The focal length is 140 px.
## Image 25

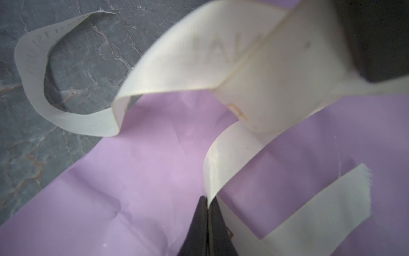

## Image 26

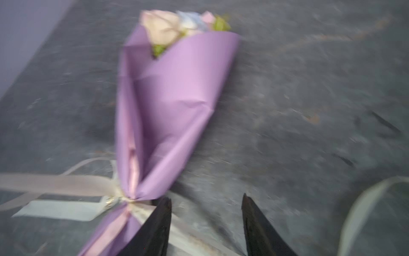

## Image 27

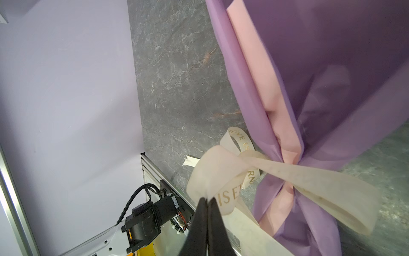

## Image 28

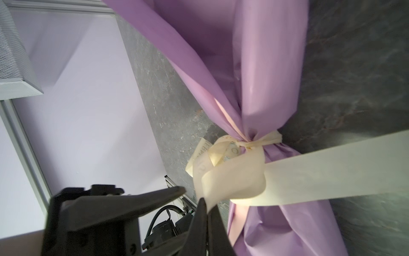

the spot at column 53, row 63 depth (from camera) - 51.7 cm
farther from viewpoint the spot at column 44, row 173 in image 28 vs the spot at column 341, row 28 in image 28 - the spot at column 44, row 173 in image 28
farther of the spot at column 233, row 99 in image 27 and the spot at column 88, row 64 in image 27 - the spot at column 88, row 64 in image 27
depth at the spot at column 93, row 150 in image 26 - 28.2 cm
